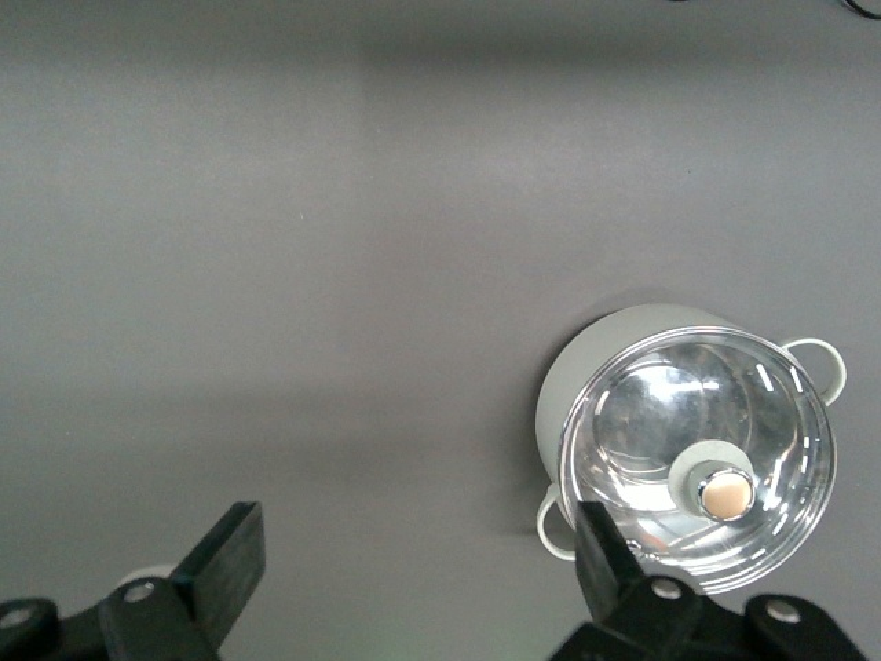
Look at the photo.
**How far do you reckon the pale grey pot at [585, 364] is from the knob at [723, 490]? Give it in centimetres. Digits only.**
15.3

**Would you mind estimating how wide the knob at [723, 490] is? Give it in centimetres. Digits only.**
4.3

